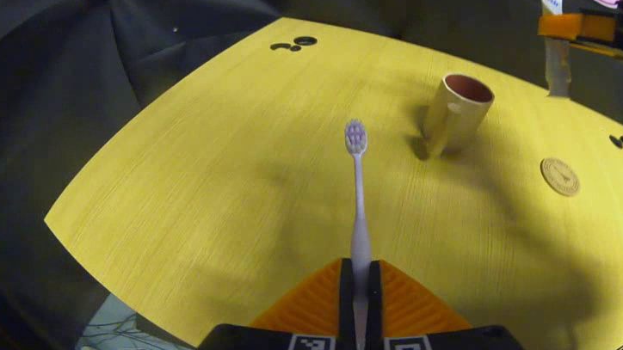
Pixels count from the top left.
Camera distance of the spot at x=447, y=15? The spot at x=447, y=15 appears at a camera distance of 0.440 meters.
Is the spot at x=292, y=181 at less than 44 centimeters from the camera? yes
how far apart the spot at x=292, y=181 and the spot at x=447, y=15 The Euclidean distance from the spot at x=292, y=181 to the spot at x=447, y=15 measures 0.510 meters.
